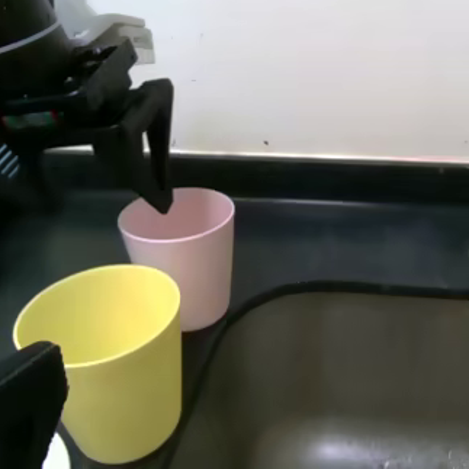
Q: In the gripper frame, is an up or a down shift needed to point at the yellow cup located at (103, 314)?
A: It's down.
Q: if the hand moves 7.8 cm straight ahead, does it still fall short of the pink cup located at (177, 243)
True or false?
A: true
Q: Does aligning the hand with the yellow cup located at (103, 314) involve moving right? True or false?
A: false
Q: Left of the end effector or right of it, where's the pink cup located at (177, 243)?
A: Should be left.
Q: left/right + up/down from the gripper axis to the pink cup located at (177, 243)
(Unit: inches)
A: Go 3.0 in to the left and 3.1 in down.
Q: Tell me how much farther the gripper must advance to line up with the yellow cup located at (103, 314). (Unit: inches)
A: 5.4 in or so.
